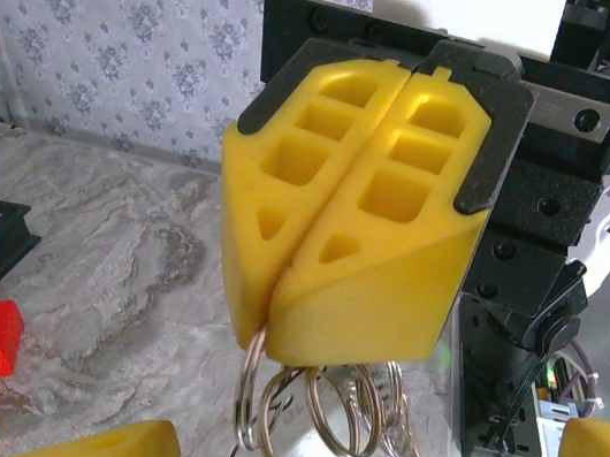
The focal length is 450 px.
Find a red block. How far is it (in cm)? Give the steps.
Position in the image: (4, 315)
Edges: (5, 301), (5, 375)
Size in pixels = 375 - 301 = 74 px
Actual size: about 6.4 cm
Depth = focal length * actual size / size in pixels = 450 * 6.4 / 74 = 38.9 cm
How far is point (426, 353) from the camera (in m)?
0.090
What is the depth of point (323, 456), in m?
0.358
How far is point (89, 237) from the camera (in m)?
0.504
